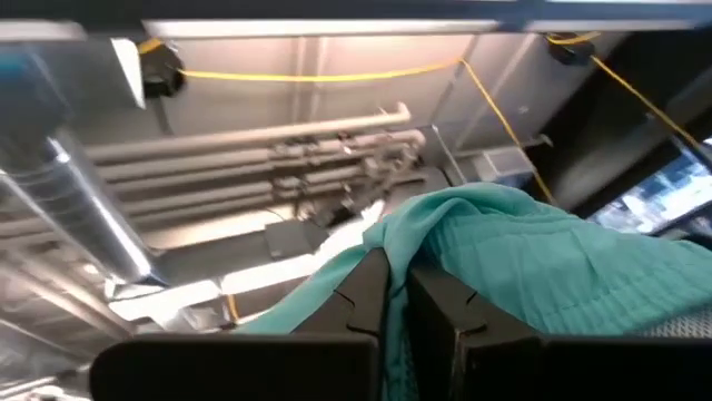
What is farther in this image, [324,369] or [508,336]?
[508,336]

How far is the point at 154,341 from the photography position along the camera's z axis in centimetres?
3.5

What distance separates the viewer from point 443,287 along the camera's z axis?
3.03 inches

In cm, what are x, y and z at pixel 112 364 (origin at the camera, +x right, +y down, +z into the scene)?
(-2.4, 1.6, 3.5)

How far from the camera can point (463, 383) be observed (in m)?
0.051

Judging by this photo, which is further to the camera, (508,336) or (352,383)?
(508,336)

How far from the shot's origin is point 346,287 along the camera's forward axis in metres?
0.079

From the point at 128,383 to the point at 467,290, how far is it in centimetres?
6.1

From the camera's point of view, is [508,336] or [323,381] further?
[508,336]

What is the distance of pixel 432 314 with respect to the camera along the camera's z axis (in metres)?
0.073

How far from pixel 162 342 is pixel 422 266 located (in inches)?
2.51

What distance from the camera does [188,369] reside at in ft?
0.116

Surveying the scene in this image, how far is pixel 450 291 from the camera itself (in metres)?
0.075

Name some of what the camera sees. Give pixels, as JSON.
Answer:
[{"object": "teal garment", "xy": [392, 241]}]

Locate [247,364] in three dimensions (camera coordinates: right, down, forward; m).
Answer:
(-0.011, 0.016, 0.035)

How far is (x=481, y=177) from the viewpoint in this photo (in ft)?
10.272
